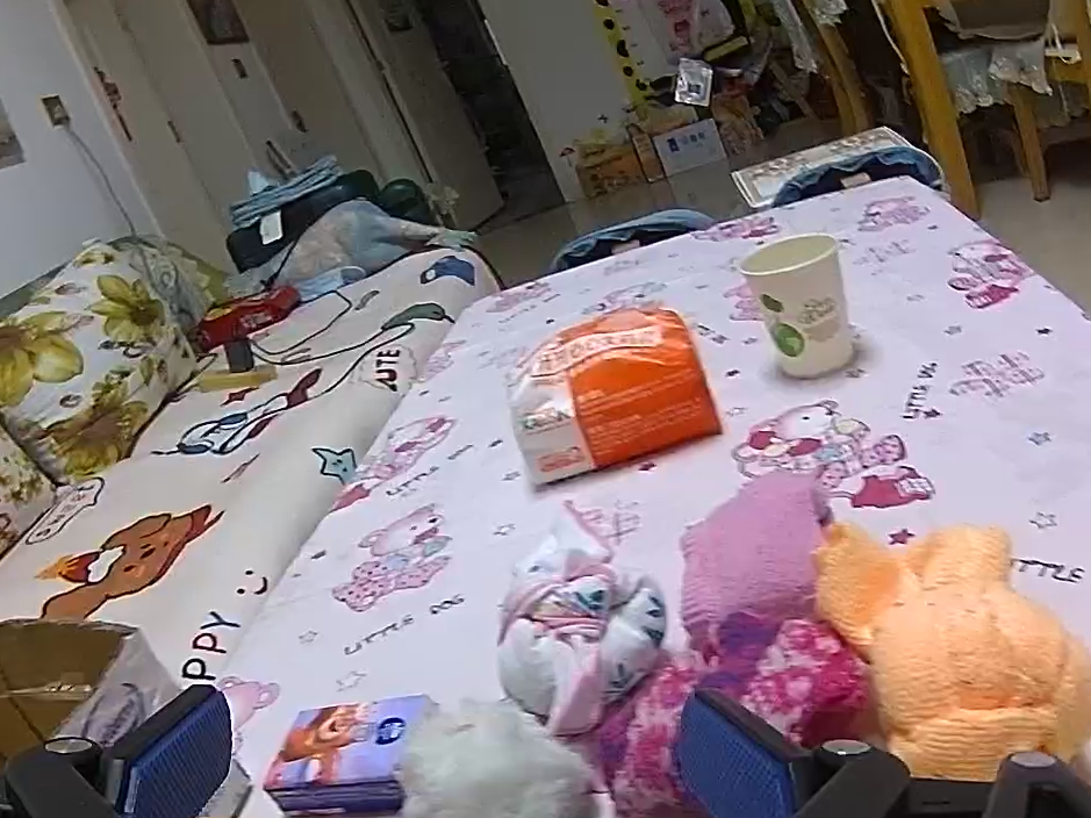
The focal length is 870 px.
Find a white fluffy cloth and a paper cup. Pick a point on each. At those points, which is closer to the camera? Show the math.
White fluffy cloth: at (481, 776), depth ≈ 26.1 cm
Paper cup: at (797, 284), depth ≈ 46.5 cm
Compare the depths: 26.1 < 46.5
Closer: white fluffy cloth
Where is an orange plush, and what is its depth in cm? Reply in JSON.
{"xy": [978, 677], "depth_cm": 18.8}
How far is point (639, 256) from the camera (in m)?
0.91
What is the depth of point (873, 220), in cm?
71.1
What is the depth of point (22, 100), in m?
1.75
